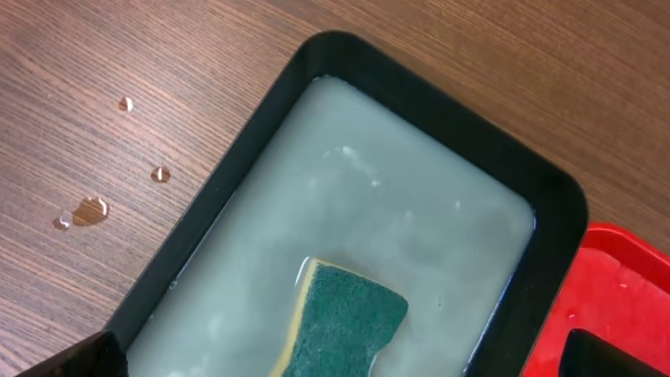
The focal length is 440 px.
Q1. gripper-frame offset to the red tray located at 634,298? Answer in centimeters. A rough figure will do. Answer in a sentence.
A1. Using the gripper's own axes, the move from the fingertips to the red tray located at 634,298 is 19 cm to the right, 11 cm down and 15 cm forward.

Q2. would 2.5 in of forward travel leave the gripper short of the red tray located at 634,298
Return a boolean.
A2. True

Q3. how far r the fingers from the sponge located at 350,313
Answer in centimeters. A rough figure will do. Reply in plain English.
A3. Straight-line range from the fingertips to the sponge located at 350,313: 13 cm.

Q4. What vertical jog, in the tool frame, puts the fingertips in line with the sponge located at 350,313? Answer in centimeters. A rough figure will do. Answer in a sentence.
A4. The up/down offset of the sponge located at 350,313 from the tool axis, in the gripper frame, is 8 cm down.

